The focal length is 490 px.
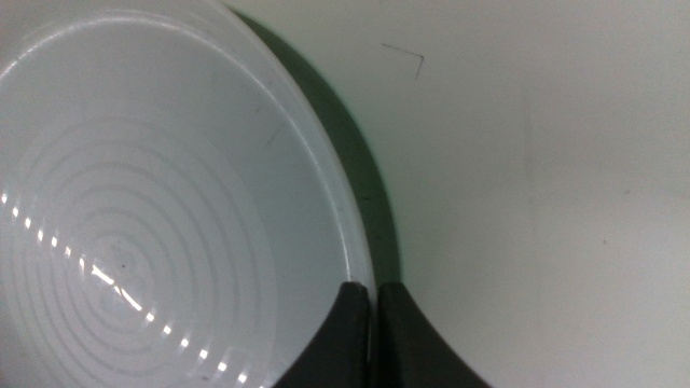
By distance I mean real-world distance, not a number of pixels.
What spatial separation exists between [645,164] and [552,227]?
0.03 m

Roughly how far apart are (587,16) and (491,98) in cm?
3.6

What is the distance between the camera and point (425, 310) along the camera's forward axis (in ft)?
0.55

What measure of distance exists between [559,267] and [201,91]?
127 mm

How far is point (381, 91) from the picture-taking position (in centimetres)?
16.5

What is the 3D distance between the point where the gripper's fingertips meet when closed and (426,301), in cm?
5.4

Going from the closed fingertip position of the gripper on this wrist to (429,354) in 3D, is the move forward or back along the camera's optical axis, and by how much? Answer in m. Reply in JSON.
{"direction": "back", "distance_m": 0.035}

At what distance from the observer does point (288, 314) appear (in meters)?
0.16

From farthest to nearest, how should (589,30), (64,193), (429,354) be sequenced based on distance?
(64,193) > (589,30) > (429,354)

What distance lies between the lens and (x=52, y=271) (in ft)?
0.58

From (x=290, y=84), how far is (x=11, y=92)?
0.10 metres

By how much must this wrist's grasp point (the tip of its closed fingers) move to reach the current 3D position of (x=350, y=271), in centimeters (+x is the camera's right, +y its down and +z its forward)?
(-0.5, -0.7, 3.6)

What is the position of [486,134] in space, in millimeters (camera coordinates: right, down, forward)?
(46, -19, 157)

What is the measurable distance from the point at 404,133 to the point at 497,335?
0.07 m

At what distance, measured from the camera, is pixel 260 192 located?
155 mm

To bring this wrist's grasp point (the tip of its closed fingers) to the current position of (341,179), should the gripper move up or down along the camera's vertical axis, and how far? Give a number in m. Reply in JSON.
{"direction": "up", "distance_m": 0.036}

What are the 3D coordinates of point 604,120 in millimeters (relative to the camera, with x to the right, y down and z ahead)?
(78, -22, 148)

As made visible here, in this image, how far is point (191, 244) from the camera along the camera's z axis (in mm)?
163

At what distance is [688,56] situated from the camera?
0.461 ft

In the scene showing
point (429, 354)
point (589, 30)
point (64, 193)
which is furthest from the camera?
point (64, 193)

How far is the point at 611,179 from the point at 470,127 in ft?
0.15

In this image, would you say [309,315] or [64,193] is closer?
[309,315]

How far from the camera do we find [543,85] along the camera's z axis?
152 millimetres

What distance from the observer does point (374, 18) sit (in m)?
0.16

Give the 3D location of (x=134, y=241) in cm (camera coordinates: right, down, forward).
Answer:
(-7.3, 1.7, 16.9)

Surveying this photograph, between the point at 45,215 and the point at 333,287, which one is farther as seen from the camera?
the point at 45,215

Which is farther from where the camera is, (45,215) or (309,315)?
(45,215)
